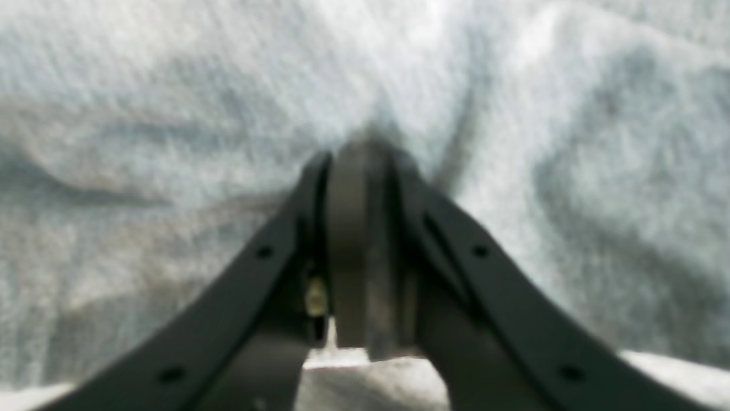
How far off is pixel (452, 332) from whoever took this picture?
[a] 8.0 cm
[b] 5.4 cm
a
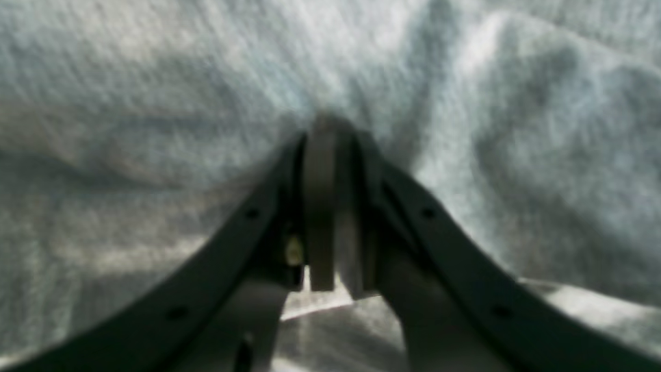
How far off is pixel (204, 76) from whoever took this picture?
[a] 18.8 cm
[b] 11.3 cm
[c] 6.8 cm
b
